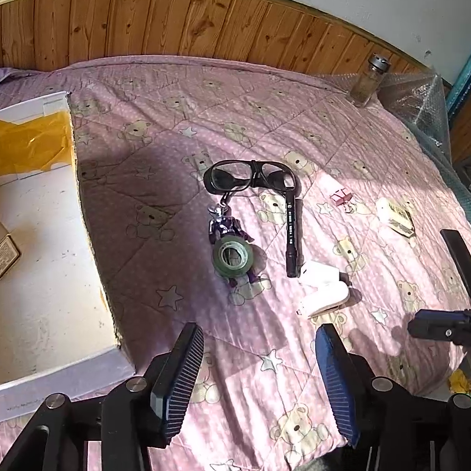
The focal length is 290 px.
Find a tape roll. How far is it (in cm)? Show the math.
Pixel: (231, 252)
Endpoints: (232, 235), (232, 277)
Size in the image = 277 − 235 = 42 px
Real size ≈ 4.9 cm
Depth = focal length × real size ÷ size in the image = 290 × 4.9 ÷ 42 = 33.8 cm
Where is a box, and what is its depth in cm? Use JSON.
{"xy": [33, 344], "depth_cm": 21.1}
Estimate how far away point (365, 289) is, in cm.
38.8
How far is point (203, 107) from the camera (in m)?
0.484
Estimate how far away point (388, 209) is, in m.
0.459
